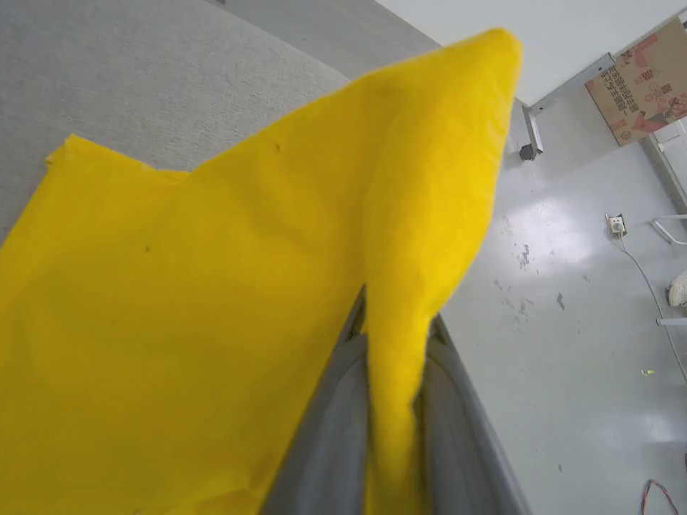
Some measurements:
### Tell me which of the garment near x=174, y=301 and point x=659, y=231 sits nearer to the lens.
The garment near x=174, y=301

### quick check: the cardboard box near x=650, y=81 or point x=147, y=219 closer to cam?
Point x=147, y=219

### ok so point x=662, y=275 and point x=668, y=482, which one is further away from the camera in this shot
Point x=662, y=275

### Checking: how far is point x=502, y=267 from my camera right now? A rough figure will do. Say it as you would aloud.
Ninety-six centimetres

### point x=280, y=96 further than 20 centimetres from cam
Yes

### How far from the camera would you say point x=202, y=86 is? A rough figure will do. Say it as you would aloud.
Twenty-six centimetres

